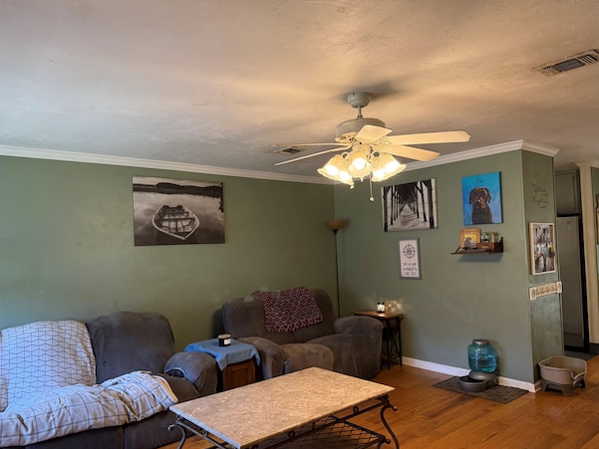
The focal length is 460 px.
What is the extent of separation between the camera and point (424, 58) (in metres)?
2.23

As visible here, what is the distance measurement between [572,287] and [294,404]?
4.61 meters

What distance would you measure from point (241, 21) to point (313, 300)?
382 cm

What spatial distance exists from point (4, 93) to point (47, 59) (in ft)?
2.12

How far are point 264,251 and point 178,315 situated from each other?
4.16ft

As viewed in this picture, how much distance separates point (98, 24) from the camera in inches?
71.7

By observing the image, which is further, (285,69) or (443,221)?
(443,221)

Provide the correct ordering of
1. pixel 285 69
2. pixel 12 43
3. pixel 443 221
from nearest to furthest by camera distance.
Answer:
pixel 12 43
pixel 285 69
pixel 443 221

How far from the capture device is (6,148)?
384 cm

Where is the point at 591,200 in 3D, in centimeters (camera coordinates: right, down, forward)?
(358, -29, 553)

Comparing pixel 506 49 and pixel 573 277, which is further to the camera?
pixel 573 277

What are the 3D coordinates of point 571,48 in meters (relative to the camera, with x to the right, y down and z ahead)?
(1.30, -0.84, 2.17)

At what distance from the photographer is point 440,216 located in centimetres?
498

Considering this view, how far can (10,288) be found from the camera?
12.6 feet

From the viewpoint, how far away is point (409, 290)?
17.4 ft

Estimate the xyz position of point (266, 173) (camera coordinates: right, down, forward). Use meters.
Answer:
(-0.39, -0.60, 5.43)

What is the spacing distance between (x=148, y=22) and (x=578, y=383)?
15.3 ft

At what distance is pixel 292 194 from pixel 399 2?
4.08 metres

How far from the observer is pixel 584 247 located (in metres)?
5.58

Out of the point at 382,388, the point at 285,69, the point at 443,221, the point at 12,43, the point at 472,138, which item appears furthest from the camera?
the point at 443,221

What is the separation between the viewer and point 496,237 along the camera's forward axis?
4.46 meters

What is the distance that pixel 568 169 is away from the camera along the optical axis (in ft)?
19.0

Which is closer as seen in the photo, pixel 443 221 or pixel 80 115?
pixel 80 115
